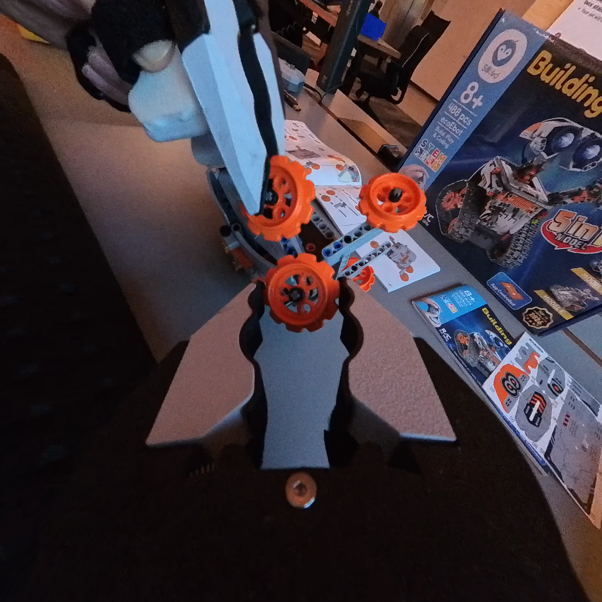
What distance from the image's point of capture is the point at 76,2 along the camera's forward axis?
127mm

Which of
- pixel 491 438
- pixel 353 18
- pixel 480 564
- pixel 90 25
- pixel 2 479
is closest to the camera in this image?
pixel 480 564

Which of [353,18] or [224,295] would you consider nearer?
[224,295]

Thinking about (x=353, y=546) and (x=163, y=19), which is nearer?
(x=353, y=546)

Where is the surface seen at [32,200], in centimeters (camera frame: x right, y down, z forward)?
(-17.8, -6.6, 18.0)

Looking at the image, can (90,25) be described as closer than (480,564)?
No

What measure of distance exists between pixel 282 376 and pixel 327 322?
69 millimetres

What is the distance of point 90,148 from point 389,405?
13.24 inches

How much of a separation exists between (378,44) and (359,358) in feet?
9.03

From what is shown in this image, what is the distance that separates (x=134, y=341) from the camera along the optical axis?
156 mm

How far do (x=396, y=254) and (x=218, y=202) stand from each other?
244mm

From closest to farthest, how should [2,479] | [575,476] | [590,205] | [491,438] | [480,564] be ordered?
1. [480,564]
2. [491,438]
3. [2,479]
4. [575,476]
5. [590,205]

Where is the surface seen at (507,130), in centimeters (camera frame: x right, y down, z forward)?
(24.6, -20.3, 31.6)

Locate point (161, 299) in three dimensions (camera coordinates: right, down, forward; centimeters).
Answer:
(-10.1, -0.1, 19.2)

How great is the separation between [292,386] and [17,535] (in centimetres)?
13.6

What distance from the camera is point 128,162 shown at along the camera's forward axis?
26.4cm

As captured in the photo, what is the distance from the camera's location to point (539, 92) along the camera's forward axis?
0.29 m

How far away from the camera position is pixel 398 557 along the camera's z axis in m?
0.04

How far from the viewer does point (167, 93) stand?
4.83 inches

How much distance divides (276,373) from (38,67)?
0.42 metres

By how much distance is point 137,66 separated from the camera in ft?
0.41

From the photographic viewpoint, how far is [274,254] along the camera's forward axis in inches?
6.76

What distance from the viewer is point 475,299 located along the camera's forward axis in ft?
1.11
